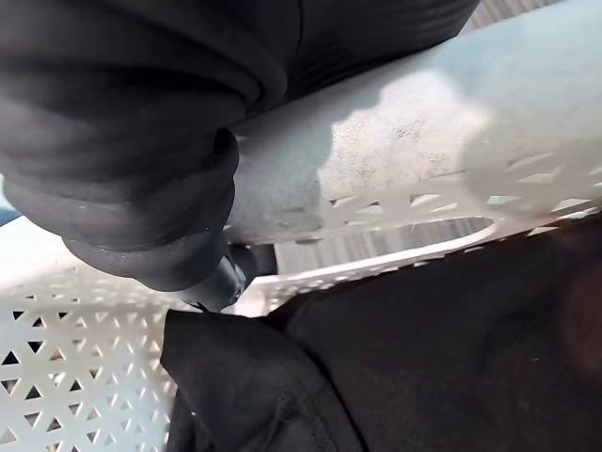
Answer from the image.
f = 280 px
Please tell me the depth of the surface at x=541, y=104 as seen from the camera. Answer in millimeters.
Estimated at 53 mm.

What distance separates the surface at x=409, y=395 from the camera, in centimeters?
12.1 cm from the camera.

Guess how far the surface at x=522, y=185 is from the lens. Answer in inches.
Somewhere near 2.8 in.

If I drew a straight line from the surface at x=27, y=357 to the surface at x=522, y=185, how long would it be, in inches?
About 8.0 in apart.

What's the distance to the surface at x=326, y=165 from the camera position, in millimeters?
Close to 68 mm.

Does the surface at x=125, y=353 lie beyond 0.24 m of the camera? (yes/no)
No.

